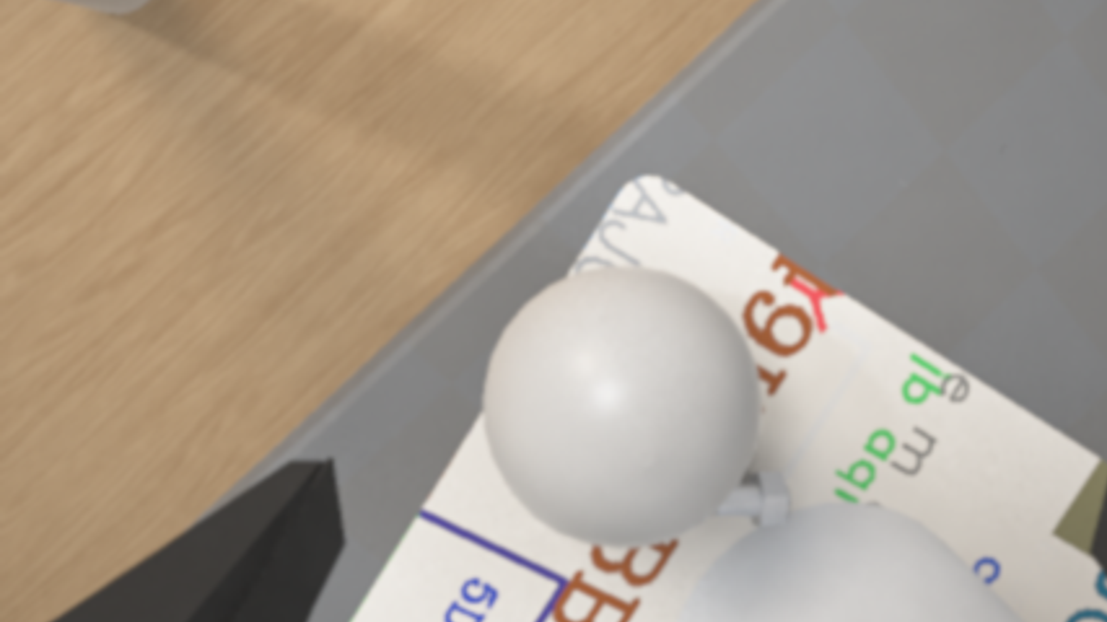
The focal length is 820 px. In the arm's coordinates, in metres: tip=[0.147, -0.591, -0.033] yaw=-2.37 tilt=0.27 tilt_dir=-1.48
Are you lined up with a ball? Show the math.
Ball: at (623, 405)
Spot straight below the gripper: (671, 411)
Offset right in the picture ≈ -0.009 m
Offset up in the picture ≈ 0.001 m
Picture right, in the arm's axes = (cos(yaw), sin(yaw)) = (cos(-2.37), sin(-2.37)) = (-0.717, -0.697)
Picture up, in the arm's axes = (-sin(yaw), cos(yaw)) = (0.697, -0.717)
Move = offset right × picture right + offset up × picture up = -0.009 × (-0.717, -0.697) + 0.001 × (0.697, -0.717) = (0.007, 0.006) m
New position = tip + move = (0.147, -0.591) + (0.007, 0.006) = (0.154, -0.585) m
Distance to move = √(0.007² + 0.006²) = 0.009 m
Lined up (within 0.02 m)? 0.009 < 0.02, so yes
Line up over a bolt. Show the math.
Bolt: at (760, 498)
Spot straight below the gripper: (671, 411)
Offset right in the picture ≈ 0.032 m
Offset up in the picture ≈ -0.041 m
Picture right, in the arm's axes = (cos(yaw), sin(yaw)) = (cos(-2.37), sin(-2.37)) = (-0.717, -0.697)
Picture up, in the arm's axes = (-sin(yaw), cos(yaw)) = (0.697, -0.717)
Move = offset right × picture right + offset up × picture up = 0.032 × (-0.717, -0.697) + (-0.041) × (0.697, -0.717) = (-0.052, 0.007) m
New position = tip + move = (0.147, -0.591) + (-0.052, 0.007) = (0.095, -0.584) m
Distance to move = √((-0.052)² + 0.007²) = 0.052 m
Lined up before moving (within 0.02 m)? 0.052 ≥ 0.02, so no
